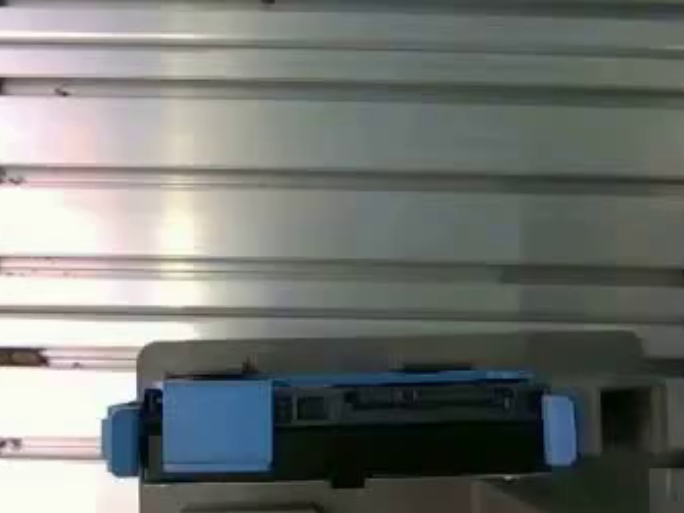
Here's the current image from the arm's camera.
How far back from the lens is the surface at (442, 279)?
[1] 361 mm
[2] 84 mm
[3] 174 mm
1
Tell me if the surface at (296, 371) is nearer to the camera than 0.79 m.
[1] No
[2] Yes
2
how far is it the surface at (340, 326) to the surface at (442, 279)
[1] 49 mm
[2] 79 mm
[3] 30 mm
1
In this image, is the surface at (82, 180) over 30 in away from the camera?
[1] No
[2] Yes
1
